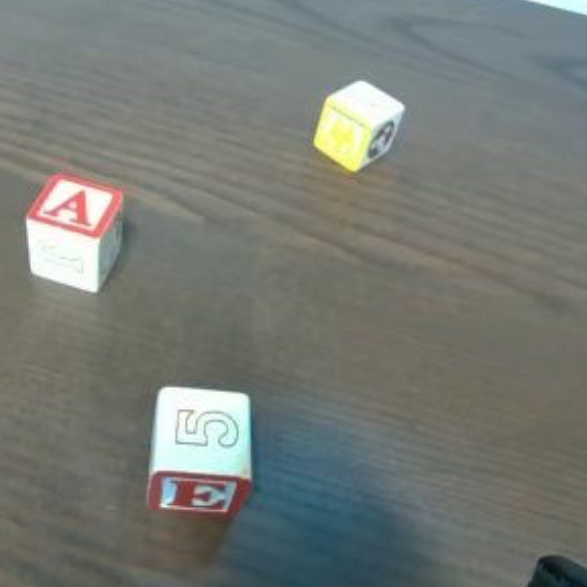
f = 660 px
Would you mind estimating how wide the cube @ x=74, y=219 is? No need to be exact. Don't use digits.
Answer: Four centimetres.
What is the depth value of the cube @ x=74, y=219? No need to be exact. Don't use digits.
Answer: Twenty-five centimetres.
